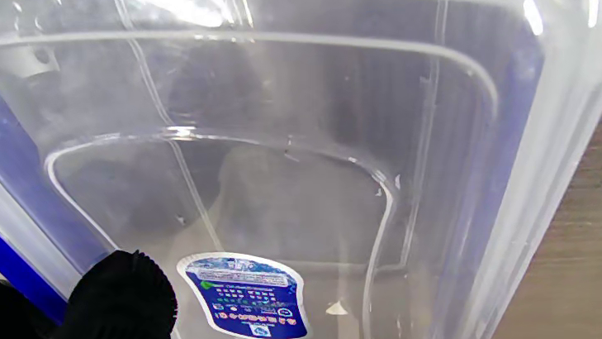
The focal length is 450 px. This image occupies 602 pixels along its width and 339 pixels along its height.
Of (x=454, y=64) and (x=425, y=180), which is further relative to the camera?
(x=425, y=180)

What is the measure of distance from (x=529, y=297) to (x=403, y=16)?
0.195 m

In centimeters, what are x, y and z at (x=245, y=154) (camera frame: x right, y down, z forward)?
(-1.7, -0.4, 13.9)

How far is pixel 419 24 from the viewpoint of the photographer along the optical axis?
109 millimetres

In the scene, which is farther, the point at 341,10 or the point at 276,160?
the point at 276,160

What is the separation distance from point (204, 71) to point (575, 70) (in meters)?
0.092

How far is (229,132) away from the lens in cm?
13.5

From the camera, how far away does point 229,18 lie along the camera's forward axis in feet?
0.375

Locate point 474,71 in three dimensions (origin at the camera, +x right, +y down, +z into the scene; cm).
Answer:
(4.3, -2.4, 11.4)

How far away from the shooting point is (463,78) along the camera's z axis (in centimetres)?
11.5

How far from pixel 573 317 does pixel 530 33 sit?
0.210 meters

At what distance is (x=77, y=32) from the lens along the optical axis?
0.402 ft

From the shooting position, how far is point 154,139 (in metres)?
0.140

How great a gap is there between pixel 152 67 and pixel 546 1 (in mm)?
97

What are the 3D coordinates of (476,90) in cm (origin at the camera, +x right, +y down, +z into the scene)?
(4.5, -2.0, 11.7)

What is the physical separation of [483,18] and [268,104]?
0.058 metres

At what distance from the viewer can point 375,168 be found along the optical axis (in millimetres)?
136

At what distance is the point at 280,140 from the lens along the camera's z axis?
0.134m

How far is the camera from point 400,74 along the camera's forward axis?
0.117m

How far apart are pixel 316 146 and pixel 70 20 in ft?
0.235
